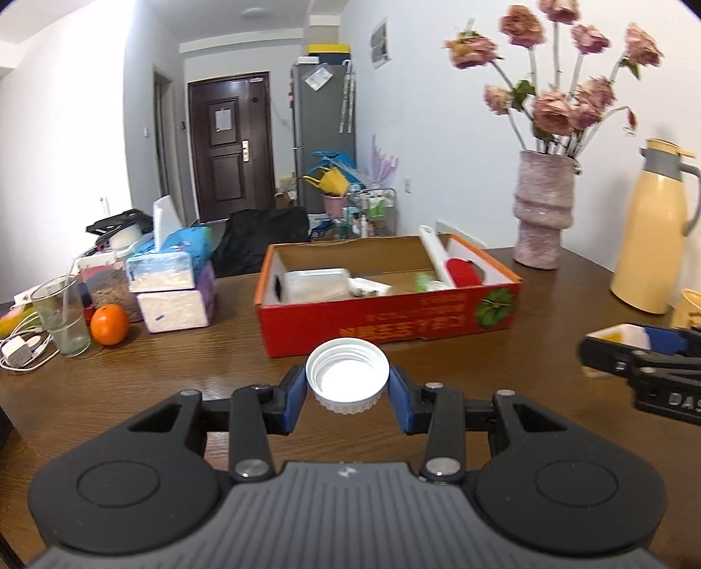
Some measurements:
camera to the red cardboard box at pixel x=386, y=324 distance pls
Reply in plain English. Looking through the camera, the red cardboard box at pixel x=386, y=324 is about 1.2 feet away.
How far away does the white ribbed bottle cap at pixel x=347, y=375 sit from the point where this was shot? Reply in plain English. The white ribbed bottle cap at pixel x=347, y=375 appears at a camera distance of 0.5 feet.
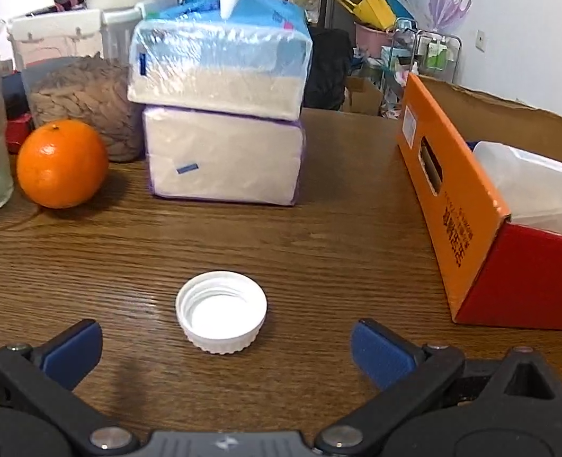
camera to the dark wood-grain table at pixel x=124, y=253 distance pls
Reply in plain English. Looking through the camera, the dark wood-grain table at pixel x=124, y=253 is about 0.7 feet away.
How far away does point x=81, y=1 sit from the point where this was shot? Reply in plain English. Point x=81, y=1 appears at a camera distance of 0.8 feet.
